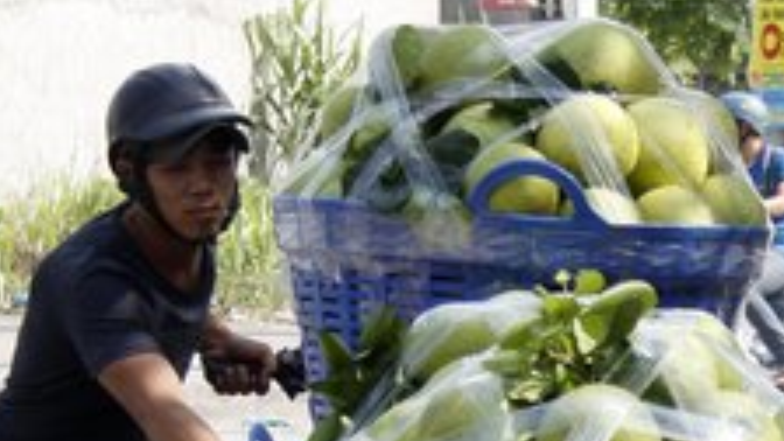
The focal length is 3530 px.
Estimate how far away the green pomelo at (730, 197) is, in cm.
584.0
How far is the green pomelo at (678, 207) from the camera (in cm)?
574.4
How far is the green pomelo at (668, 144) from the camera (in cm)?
584.8
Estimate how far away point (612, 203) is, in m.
5.668
